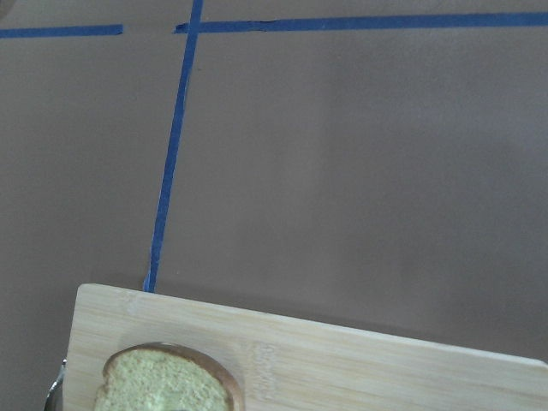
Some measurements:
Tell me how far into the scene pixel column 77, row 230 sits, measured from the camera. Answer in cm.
Roughly 34.8 centimetres.

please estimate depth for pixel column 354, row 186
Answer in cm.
Roughly 28.8 centimetres.

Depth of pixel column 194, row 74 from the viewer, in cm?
Roughly 33.6 centimetres.

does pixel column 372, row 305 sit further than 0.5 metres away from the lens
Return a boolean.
False

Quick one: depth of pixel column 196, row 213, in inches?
Roughly 12.6 inches.

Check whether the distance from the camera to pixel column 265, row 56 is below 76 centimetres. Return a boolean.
True

